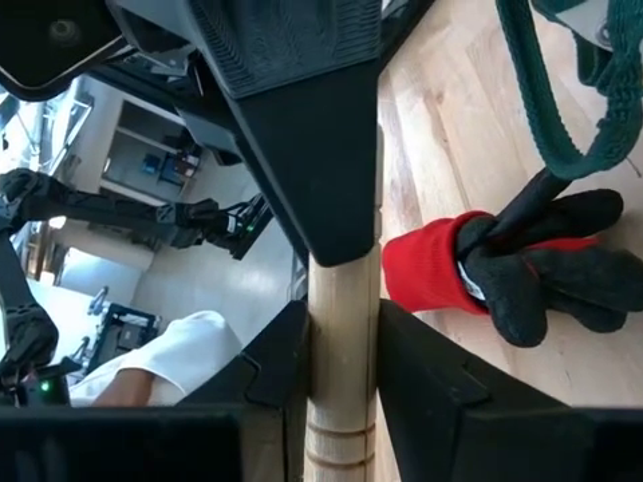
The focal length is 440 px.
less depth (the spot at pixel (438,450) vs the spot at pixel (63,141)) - the spot at pixel (438,450)
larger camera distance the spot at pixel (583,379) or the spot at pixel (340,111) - the spot at pixel (583,379)
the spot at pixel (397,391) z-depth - 8.4cm
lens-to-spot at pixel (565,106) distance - 29.0cm
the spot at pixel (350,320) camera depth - 9.9cm
